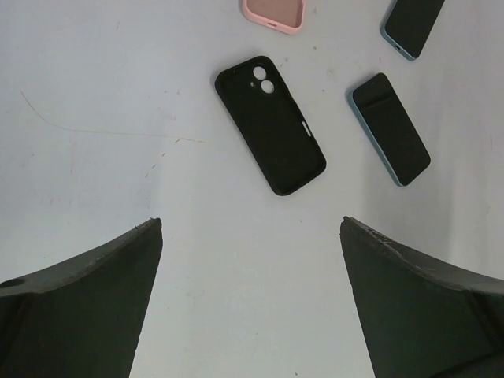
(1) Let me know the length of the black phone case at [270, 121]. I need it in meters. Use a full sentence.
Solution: Taking its longest dimension, the black phone case at [270, 121] measures about 0.152 m.
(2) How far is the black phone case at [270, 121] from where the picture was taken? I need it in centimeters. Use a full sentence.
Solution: The z-distance from the camera to the black phone case at [270, 121] is 34.8 cm.
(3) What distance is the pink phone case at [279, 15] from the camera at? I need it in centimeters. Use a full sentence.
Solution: The pink phone case at [279, 15] sits 36.4 cm from the camera.
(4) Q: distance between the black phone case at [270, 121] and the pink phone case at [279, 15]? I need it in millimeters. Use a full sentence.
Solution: The actual distance between the black phone case at [270, 121] and the pink phone case at [279, 15] is close to 132 mm.
